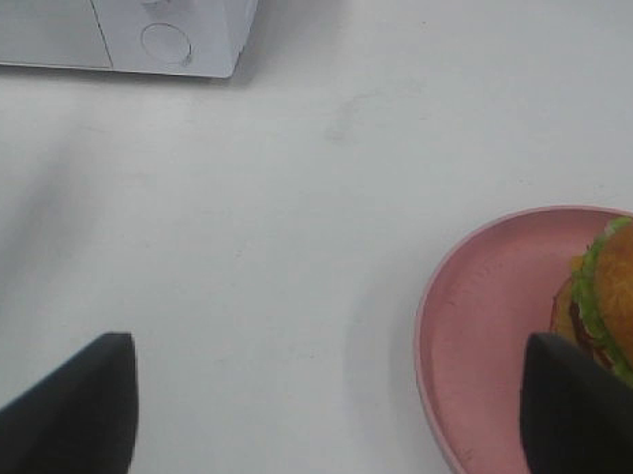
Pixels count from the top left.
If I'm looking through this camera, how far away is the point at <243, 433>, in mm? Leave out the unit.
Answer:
355
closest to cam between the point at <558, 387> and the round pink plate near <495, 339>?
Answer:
point at <558, 387>
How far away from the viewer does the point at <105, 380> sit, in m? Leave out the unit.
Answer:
0.103
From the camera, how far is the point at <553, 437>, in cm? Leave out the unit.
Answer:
10.9
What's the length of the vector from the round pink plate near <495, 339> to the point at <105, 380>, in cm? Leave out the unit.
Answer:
31.2
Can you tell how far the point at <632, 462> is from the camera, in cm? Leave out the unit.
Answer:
8.6
